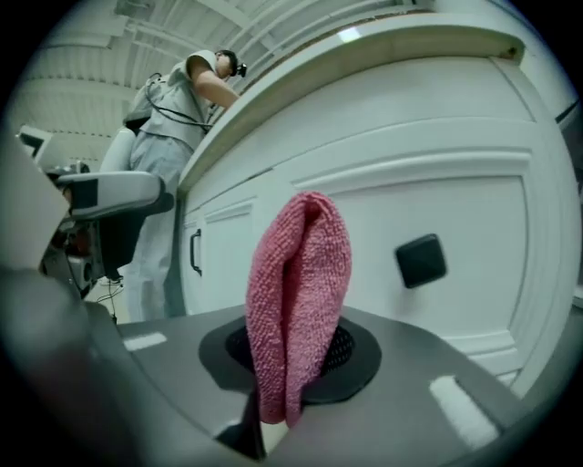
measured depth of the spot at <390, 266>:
3.5 in
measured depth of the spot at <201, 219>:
12.9 in
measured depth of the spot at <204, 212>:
12.4 in
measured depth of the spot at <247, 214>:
7.8 in
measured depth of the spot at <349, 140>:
4.0 in
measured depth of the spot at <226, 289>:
9.4 in
